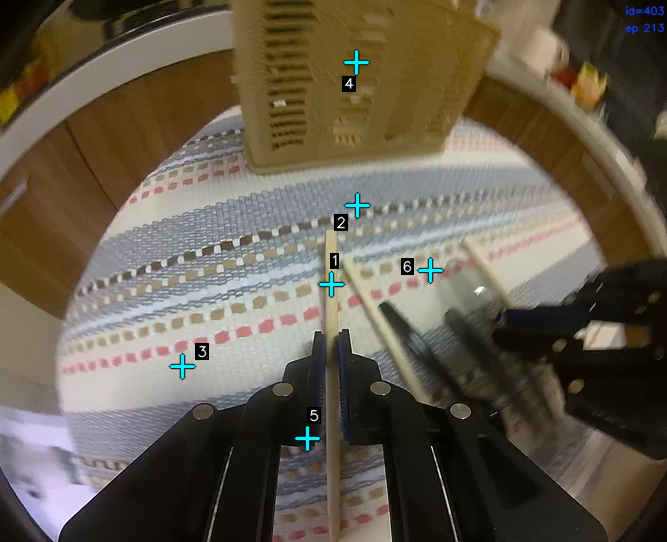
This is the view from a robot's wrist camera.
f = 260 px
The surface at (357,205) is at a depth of 0.176 m.
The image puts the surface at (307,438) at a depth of 0.064 m.
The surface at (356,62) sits 0.110 m from the camera.
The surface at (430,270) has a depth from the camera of 0.160 m.
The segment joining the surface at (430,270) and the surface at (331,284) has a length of 0.067 m.
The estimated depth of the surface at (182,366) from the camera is 0.119 m.
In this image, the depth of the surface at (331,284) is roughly 0.145 m.
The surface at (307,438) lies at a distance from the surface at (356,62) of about 0.179 m.
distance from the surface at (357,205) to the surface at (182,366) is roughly 0.154 m
